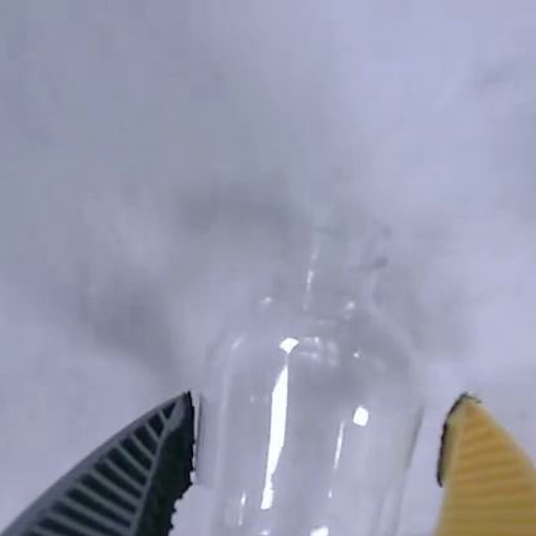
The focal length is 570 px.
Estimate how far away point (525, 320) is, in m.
0.13
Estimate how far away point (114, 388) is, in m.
0.14
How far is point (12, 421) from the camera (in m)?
0.14
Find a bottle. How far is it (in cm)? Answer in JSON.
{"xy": [310, 405], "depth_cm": 12.4}
